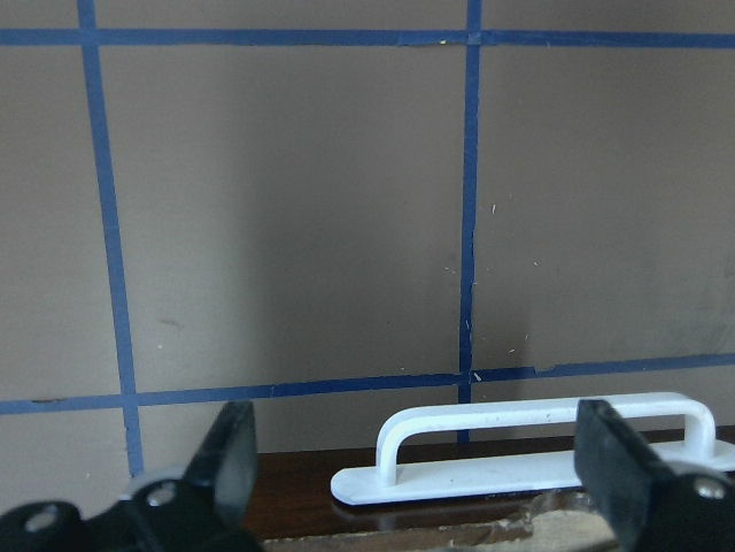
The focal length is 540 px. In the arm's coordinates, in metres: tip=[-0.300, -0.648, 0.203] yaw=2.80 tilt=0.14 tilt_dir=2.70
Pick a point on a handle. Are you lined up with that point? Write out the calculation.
Handle: pixel (409, 422)
Spot straight below the gripper: (355, 261)
Error right in the image ≈ 0.010 m
Error up in the image ≈ -0.042 m
Image right, in the arm's axes = (cos(yaw), sin(yaw)) = (cos(2.80), sin(2.80)) = (-0.942, 0.335)
Image up, in the arm's axes = (-sin(yaw), cos(yaw)) = (-0.335, -0.942)
Move = error right × image right + error up × image up = 0.010 × (-0.942, 0.335) + (-0.042) × (-0.335, -0.942) = (0.005, 0.043) m
Target = tip + move = (-0.300, -0.648) + (0.005, 0.043) = (-0.295, -0.605) m
Length of the move = √(0.005² + 0.043²) = 0.043 m
Lined up (within 0.02 m)? 0.043 ≥ 0.02, so no
